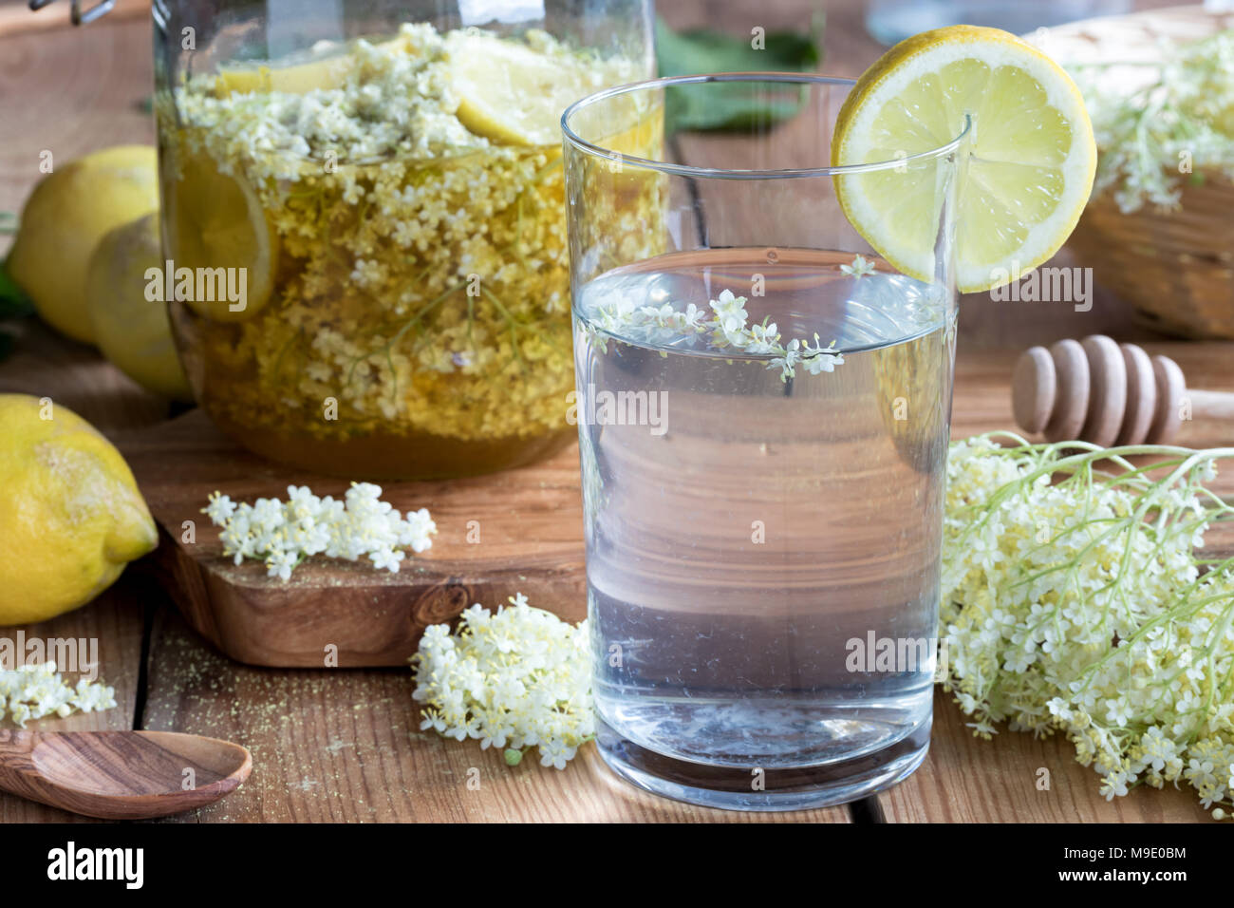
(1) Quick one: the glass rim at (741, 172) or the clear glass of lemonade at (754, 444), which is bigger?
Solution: The clear glass of lemonade
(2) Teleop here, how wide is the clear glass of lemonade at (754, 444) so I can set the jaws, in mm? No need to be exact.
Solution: 67 mm
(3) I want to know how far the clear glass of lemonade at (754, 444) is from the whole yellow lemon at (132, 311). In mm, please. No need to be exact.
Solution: 219 mm
